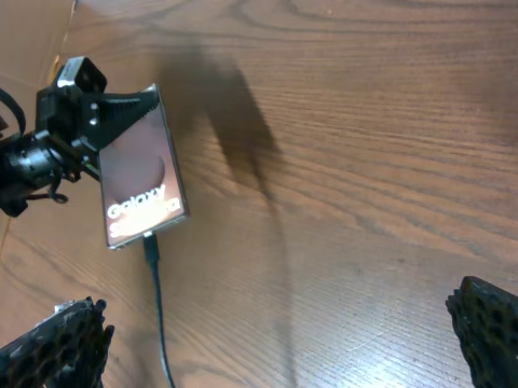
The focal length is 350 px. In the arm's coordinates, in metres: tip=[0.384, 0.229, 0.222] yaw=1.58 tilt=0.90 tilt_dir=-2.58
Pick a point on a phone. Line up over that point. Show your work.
Phone: at (144, 171)
Where the gripper would land: (424, 308)
Offset right in the picture ≈ -0.198 m
Offset up in the picture ≈ 0.114 m
Picture right, in the arm's axes = (cos(yaw), sin(yaw)) = (cos(1.58), sin(1.58)) = (-0.009, 1.000)
Picture up, in the arm's axes = (-sin(yaw), cos(yaw)) = (-1.000, -0.009)
Move = offset right × picture right + offset up × picture up = -0.198 × (-0.009, 1.000) + 0.114 × (-1.000, -0.009) = (-0.112, -0.199) m
Target = tip + move = (0.384, 0.229) + (-0.112, -0.199) = (0.272, 0.030) m
Length of the move = √((-0.112)² + (-0.199)²) = 0.228 m
Lined up before the move (within 0.02 m)? 0.228 ≥ 0.02, so no
